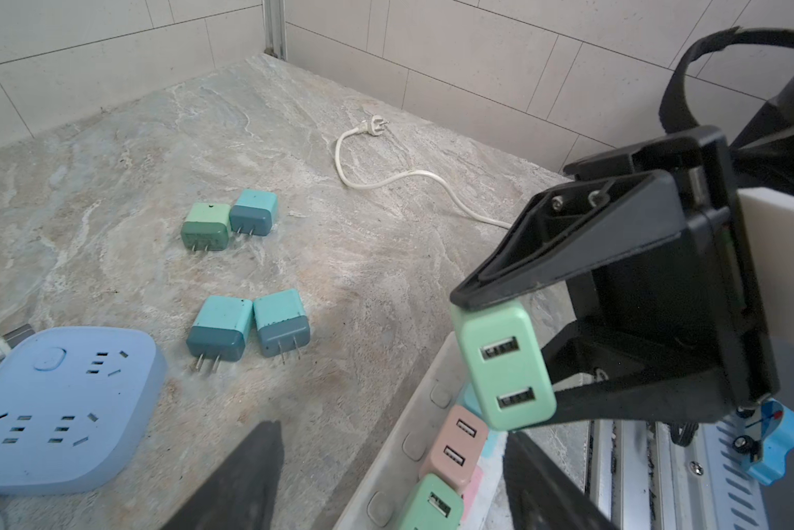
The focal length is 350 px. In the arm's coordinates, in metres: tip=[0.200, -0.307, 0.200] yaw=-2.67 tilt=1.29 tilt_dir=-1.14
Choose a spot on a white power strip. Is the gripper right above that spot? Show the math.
White power strip: pixel (376, 502)
Spot straight below the gripper: below the image
Error right in the image ~ 0.014 m
Error up in the image ~ 0.022 m
Image right, in the arm's axes = (cos(yaw), sin(yaw)) = (cos(-2.67), sin(-2.67)) = (-0.891, -0.454)
Image up, in the arm's axes = (-sin(yaw), cos(yaw)) = (0.454, -0.891)
Move = error right * image right + error up * image up = 0.014 * (-0.891, -0.454) + 0.022 * (0.454, -0.891) = (-0.002, -0.026) m
Target = tip + move = (0.200, -0.307) + (-0.002, -0.026) = (0.198, -0.333) m
Length of the move = sqrt((-0.002)**2 + (-0.026)**2) = 0.026 m
Lined up (within 0.02 m)? 0.026 >= 0.02, so no
